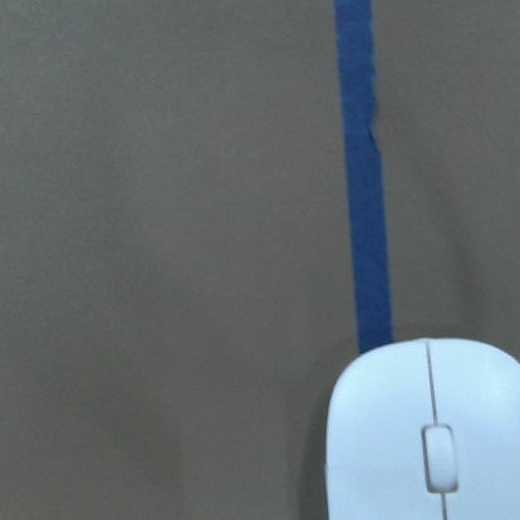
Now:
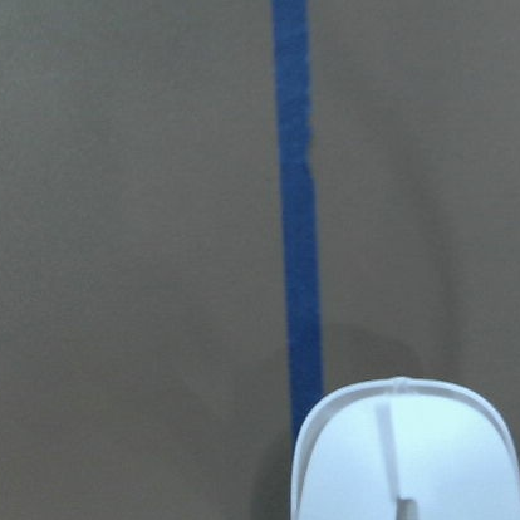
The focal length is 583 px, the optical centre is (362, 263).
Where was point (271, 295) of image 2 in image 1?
[339, 273]
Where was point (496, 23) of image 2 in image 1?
out of view
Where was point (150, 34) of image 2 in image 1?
[206, 5]
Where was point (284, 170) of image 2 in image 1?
[349, 142]
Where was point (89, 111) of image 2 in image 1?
[145, 87]
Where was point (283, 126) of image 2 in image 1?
[347, 96]
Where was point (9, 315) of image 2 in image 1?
[67, 301]
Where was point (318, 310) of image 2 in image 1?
[387, 287]
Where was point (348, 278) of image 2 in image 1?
[418, 252]
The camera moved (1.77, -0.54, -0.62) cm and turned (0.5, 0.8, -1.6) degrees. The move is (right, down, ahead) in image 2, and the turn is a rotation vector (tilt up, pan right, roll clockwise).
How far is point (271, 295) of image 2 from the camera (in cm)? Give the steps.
Same point in image 1: (339, 273)
Lens distortion: small
Corrected for the turn = (339, 273) rotated by (-0.5, -0.8, 1.6) degrees = (330, 277)
Disparity in x = 330 - 271 = 59 px
Pixels from centre = 330 - 362 = -32 px
Depth = (focal length * move right - pixels from centre * move ahead) / disparity = (583 * 1.77 - (-32) * (-0.62)) / 59 = (1031.91 - 19.84) / 59 = 1012.07 / 59 = 17.2 cm
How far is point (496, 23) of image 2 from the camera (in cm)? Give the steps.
Same point in image 1: out of view, so can't triangulate
Depth by eye ~ 16.3 cm
